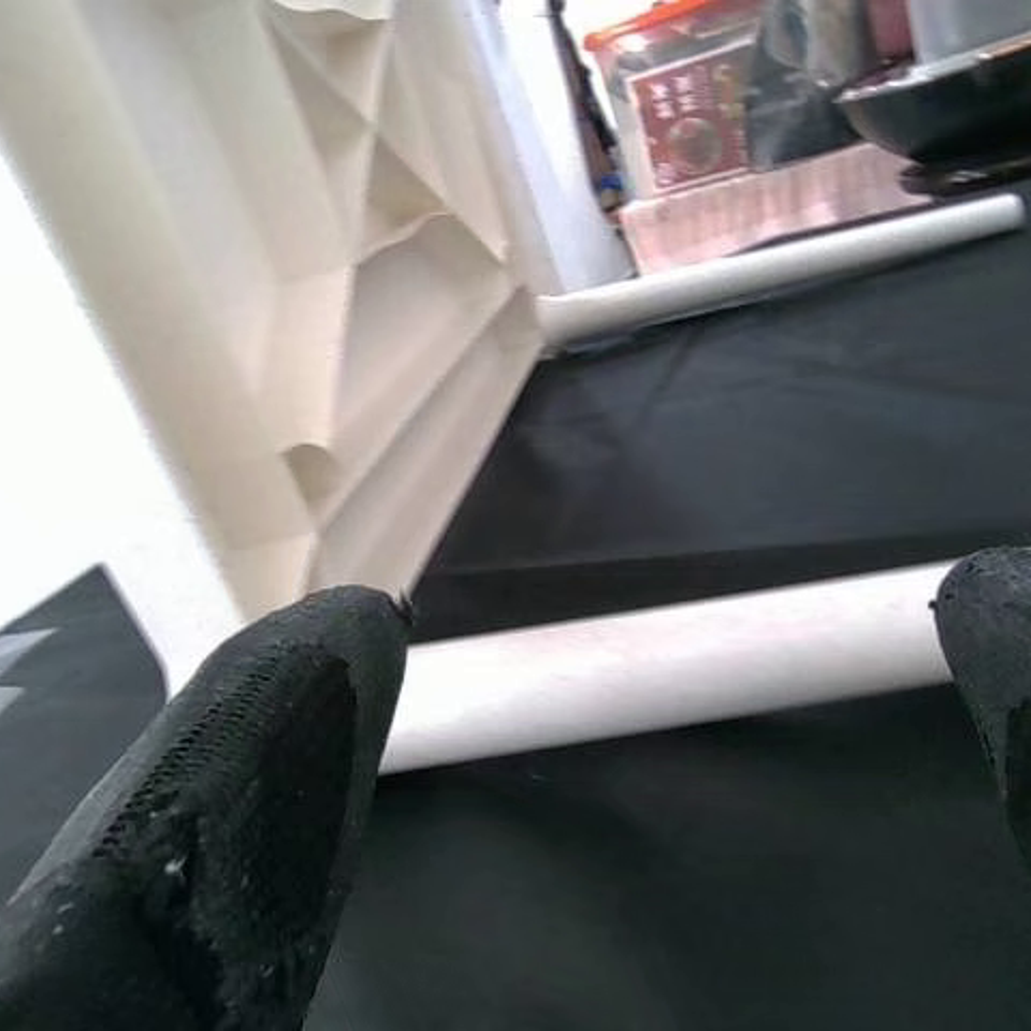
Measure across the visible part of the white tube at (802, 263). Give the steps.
Physical span: about 35.9 cm
Edge pixels: (539, 323), (1023, 214)
Span in the image = sqrt((1023 - 539)^2 + (323 - 214)^2) = 496 px
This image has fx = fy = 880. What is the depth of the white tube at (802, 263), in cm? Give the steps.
Distance = focal length * physical span / span in the image = 880 * 35.9 / 496 = 63.7 cm
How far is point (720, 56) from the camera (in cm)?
133.7
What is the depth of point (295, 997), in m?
0.07
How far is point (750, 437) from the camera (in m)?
0.44
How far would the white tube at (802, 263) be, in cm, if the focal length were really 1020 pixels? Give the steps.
Distance = focal length * physical span / span in the image = 1020 * 35.9 / 496 = 73.8 cm
